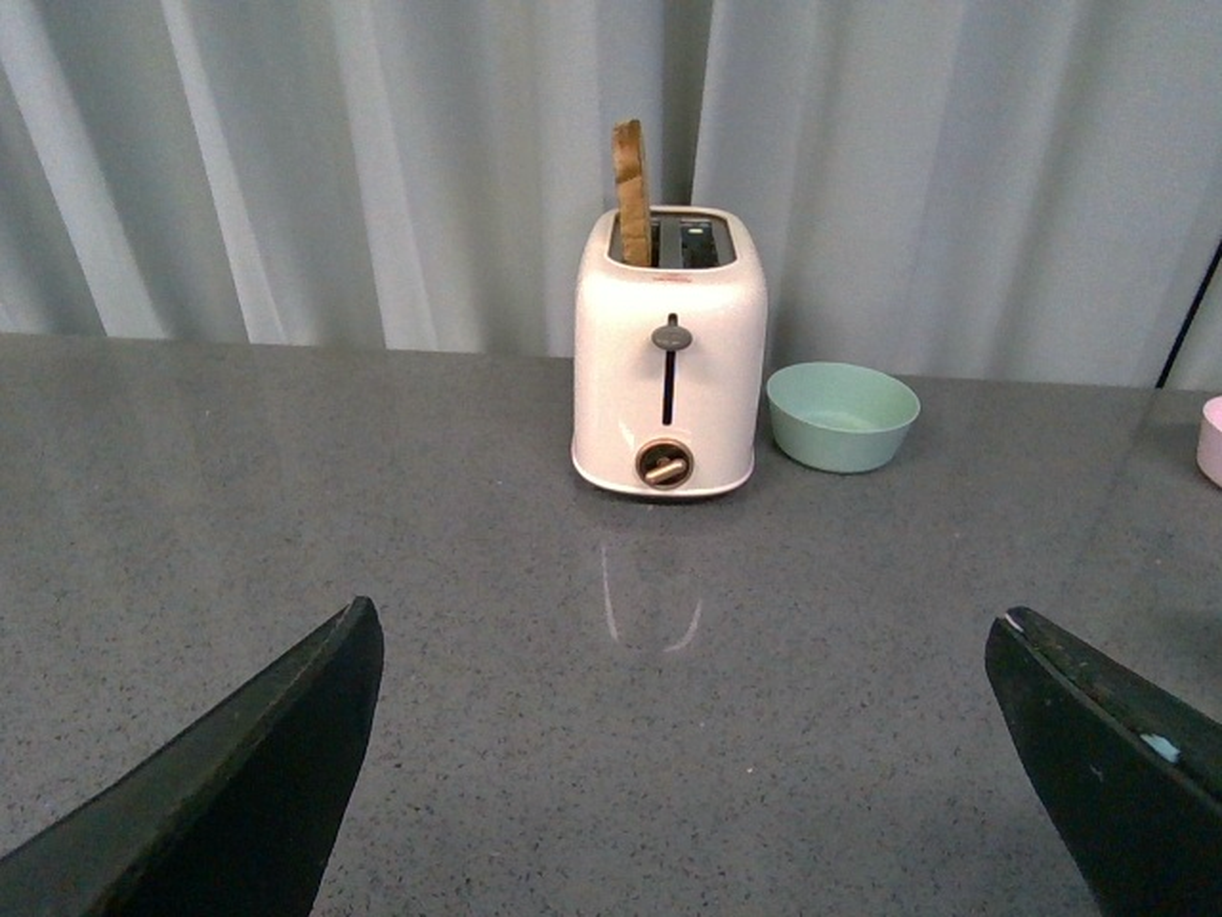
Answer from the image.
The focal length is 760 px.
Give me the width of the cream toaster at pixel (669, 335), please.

12.3 centimeters

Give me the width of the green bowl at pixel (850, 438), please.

11.3 centimeters

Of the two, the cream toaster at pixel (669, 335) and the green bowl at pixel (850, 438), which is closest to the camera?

the cream toaster

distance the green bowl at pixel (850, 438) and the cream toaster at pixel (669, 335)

18.8 centimeters

